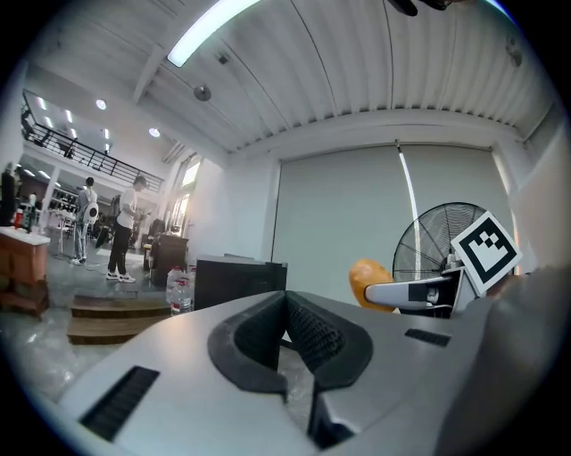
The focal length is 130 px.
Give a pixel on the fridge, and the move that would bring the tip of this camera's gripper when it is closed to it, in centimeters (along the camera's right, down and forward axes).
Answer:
(236,280), offset (-24.7, 21.4, 49.8)

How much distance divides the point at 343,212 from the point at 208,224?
8.117ft

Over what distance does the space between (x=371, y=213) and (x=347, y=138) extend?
1.171 metres

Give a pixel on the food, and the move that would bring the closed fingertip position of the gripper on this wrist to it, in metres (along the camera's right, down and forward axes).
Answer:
(368, 280), offset (0.111, 0.027, 0.061)

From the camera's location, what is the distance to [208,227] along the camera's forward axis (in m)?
2.503

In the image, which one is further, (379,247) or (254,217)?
(254,217)

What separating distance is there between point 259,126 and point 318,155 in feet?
3.611

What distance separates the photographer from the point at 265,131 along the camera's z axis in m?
2.046

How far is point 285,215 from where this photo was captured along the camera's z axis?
6.671 ft

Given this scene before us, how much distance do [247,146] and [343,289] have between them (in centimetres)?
289.4

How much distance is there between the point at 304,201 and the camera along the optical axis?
6.377ft

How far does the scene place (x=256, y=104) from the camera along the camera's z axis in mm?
1521

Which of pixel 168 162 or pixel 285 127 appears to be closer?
pixel 285 127

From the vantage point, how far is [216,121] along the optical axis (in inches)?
69.97

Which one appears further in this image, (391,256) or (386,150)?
(386,150)

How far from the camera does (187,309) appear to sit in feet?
4.438

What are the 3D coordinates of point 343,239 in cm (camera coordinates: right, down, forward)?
(70.5, 16.4, 159.9)

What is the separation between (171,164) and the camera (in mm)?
5104

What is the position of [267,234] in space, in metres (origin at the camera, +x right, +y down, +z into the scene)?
(-0.271, 0.125, 1.913)
